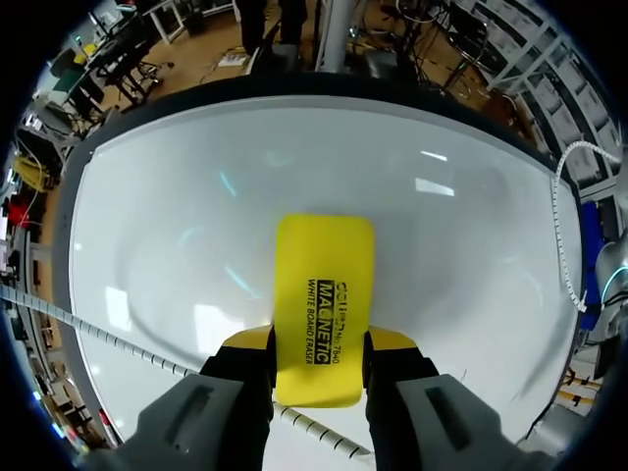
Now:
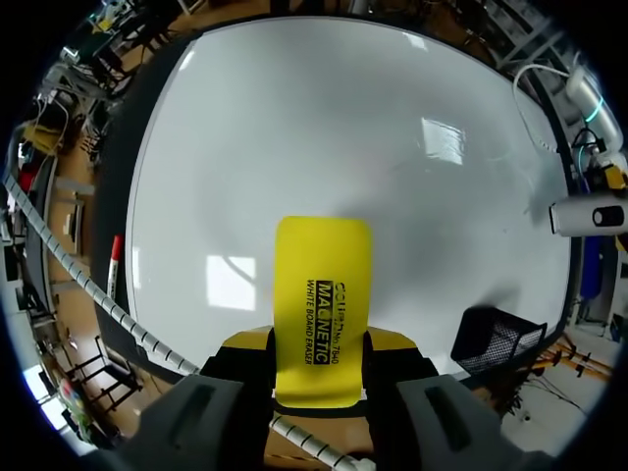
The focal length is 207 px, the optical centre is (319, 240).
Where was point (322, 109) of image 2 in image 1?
hidden
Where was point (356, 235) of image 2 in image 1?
moved
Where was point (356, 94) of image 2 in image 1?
hidden
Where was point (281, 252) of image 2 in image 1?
moved
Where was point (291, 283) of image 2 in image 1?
moved
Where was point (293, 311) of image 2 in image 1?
moved
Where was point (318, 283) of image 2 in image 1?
moved
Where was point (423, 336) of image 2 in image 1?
out of view
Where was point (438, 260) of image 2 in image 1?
out of view
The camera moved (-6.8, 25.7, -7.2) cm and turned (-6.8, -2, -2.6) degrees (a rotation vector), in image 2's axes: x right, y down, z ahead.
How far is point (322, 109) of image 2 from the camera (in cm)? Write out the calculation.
Match in image 1: hidden, so can't triangulate
Estimated depth ≈ 19.8 cm
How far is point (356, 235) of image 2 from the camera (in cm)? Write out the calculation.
Match in image 1: it moved, so can't triangulate
Estimated depth ≈ 9.4 cm
